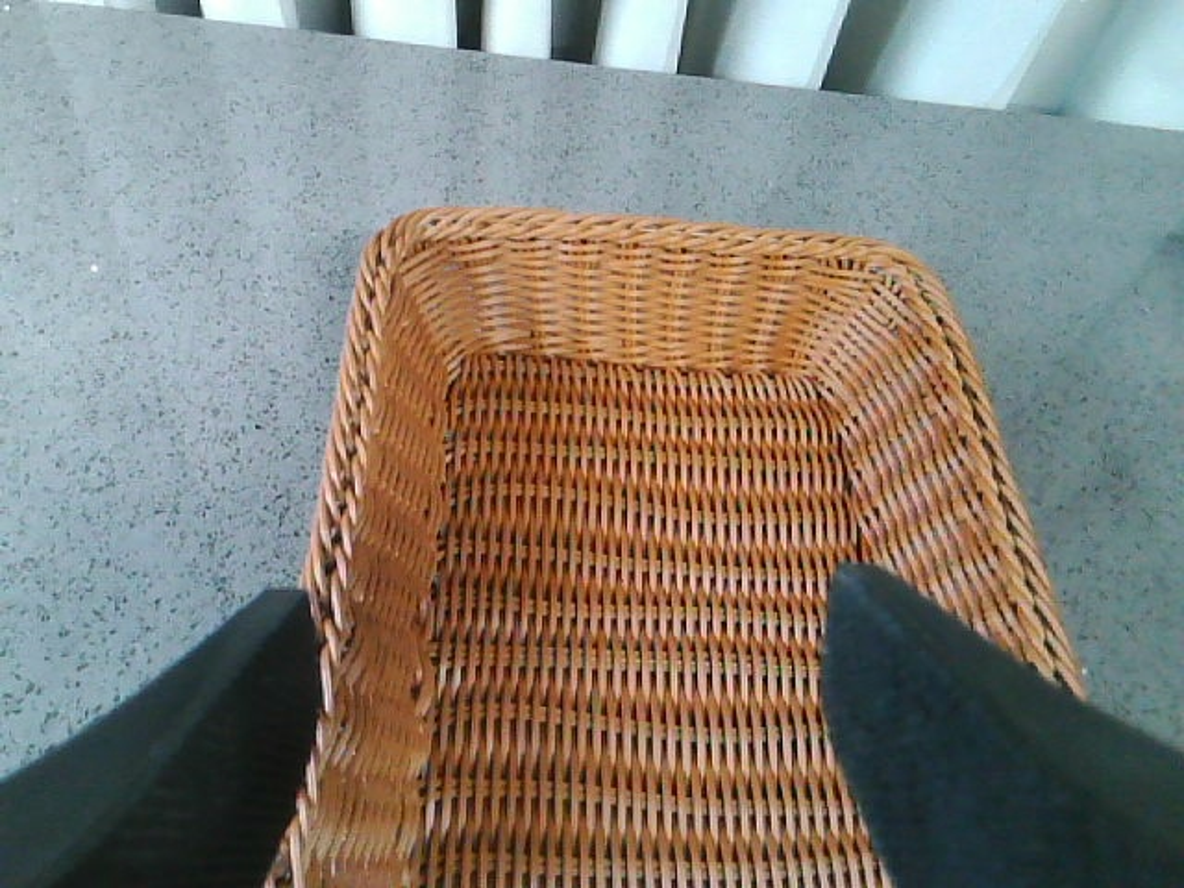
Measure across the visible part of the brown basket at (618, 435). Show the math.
True span ≈ 24.4 cm
Edge pixels: (311, 547), (1035, 547)
Span in the image = 1035 − 311 = 724 px
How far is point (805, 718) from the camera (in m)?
0.33
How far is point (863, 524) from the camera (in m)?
0.38
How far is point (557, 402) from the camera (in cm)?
39.7
